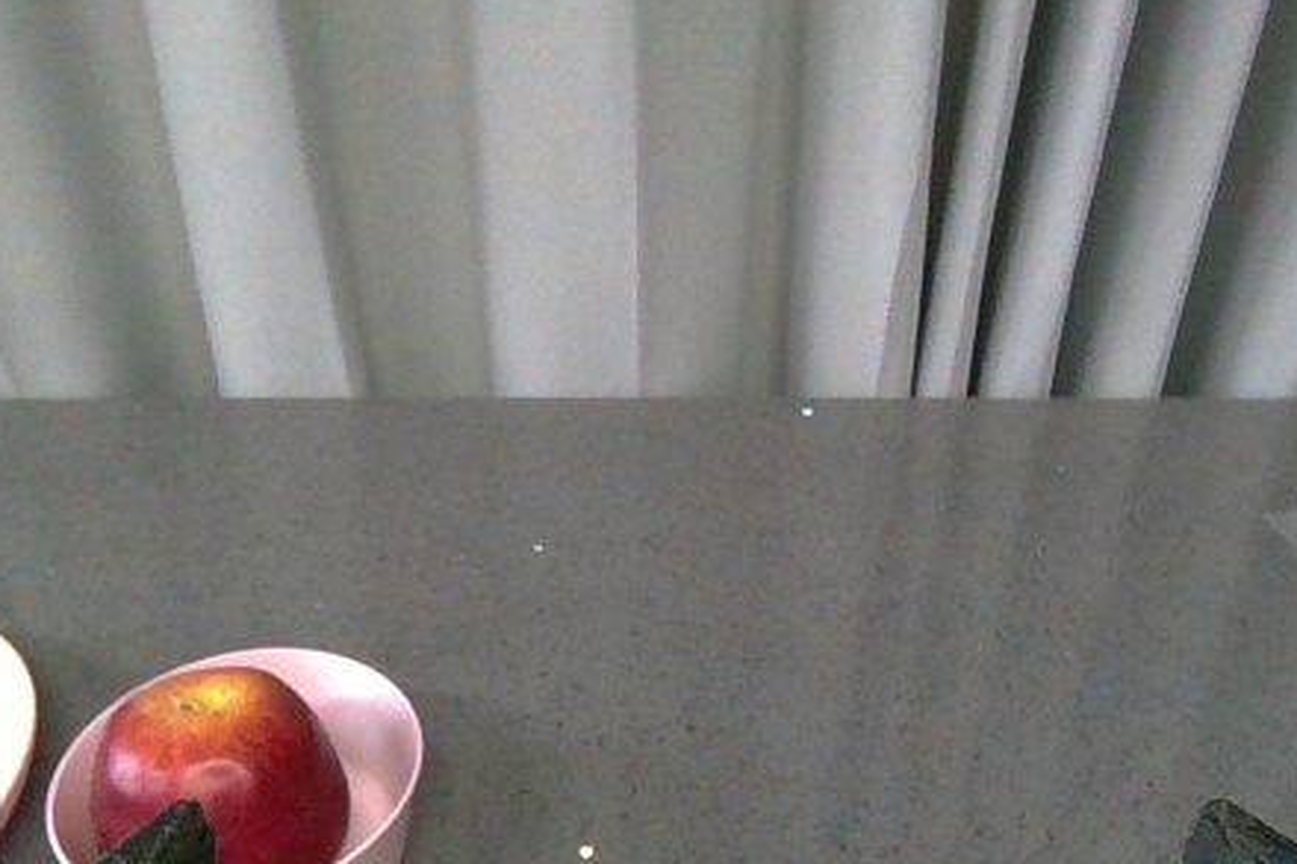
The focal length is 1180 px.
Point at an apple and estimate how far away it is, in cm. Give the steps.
Position in the image: (225, 735)
Opposite edges: (93, 808), (336, 760)
Apparent size = sqrt((336 - 93)**2 + (808 - 760)**2) = 248 px
Real size ~ 7.4 cm
Distance from the camera = focal length * real size / apparent size = 1180 * 7.4 / 248 = 35.2 cm
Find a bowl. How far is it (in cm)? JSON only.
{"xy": [369, 718], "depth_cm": 42.2}
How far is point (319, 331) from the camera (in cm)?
71.0
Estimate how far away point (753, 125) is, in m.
0.65
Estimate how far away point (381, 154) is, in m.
0.67
